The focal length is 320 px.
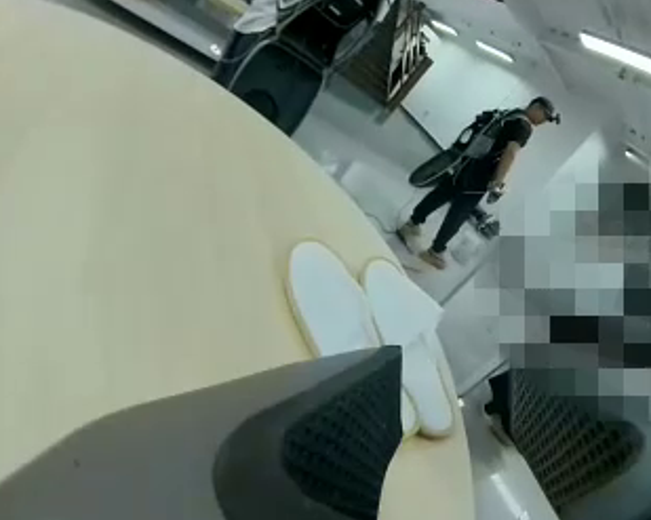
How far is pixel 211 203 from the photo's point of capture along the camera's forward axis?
1.405ft

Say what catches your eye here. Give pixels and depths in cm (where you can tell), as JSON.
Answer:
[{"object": "slippers", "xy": [325, 293], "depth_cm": 42.2}, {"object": "floor", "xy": [504, 487]}]

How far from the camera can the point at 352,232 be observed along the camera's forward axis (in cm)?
58.3

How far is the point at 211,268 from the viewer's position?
360mm

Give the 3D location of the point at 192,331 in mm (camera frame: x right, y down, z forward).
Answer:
(-117, 63, 299)

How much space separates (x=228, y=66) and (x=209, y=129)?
2.861ft

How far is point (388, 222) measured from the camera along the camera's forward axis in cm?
267.1

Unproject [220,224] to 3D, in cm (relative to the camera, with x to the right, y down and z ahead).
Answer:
(-13.0, -4.1, 41.2)

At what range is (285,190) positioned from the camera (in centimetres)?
55.4

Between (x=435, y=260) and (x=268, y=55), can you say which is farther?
(x=435, y=260)

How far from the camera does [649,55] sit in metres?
1.24

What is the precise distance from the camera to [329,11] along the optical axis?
99.4 cm

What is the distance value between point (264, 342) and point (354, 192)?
99.23 inches

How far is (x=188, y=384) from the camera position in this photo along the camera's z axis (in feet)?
0.87

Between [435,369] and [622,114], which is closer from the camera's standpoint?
[435,369]

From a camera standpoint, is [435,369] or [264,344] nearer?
[264,344]

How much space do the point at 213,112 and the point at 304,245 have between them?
33.4cm

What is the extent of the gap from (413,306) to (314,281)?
17.3 cm
